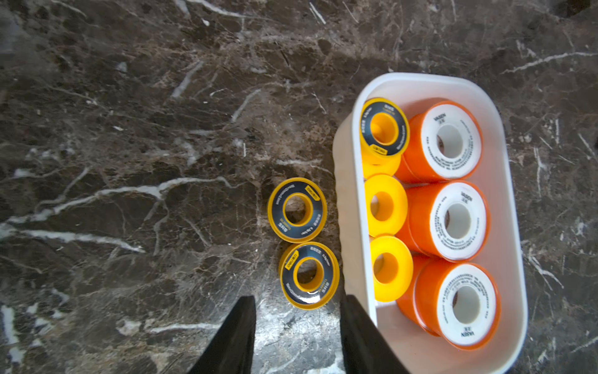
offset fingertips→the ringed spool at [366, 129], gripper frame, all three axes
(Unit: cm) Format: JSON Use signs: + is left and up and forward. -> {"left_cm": -6.3, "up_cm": 4.6, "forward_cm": 12.7}
